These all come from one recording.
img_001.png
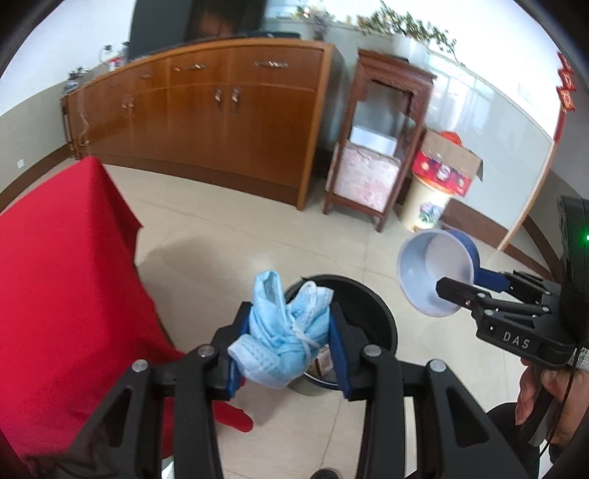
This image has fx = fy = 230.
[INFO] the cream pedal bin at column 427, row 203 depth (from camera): 944 millimeters
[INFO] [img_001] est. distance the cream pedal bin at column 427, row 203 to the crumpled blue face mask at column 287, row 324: 1123 millimeters
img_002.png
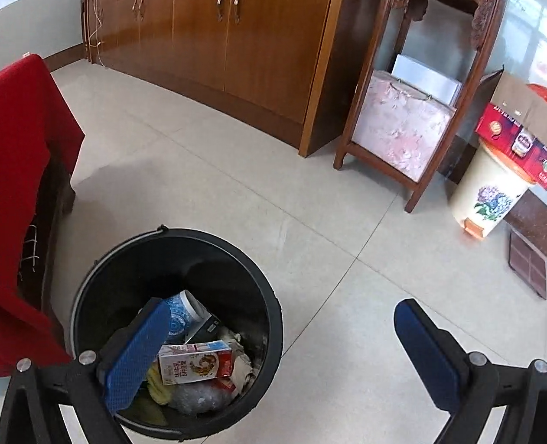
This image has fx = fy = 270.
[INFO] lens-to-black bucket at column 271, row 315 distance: 263 millimeters
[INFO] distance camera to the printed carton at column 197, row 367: 327 millimeters
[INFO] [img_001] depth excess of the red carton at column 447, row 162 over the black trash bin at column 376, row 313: 329 millimeters
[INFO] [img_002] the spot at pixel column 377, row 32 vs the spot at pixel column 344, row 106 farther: The spot at pixel column 344, row 106
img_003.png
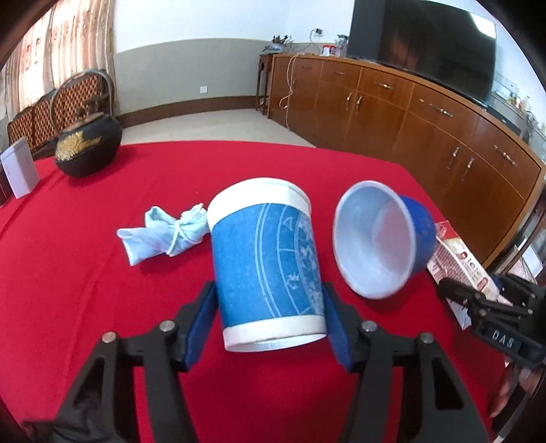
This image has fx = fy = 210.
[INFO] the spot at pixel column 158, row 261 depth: 160 millimeters
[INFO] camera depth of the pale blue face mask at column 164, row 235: 152 millimeters
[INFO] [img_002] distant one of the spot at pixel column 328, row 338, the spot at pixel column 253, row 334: The spot at pixel column 328, row 338
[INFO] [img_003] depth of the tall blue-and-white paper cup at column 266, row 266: 95 millimeters
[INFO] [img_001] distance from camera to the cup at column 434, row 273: 184 millimeters
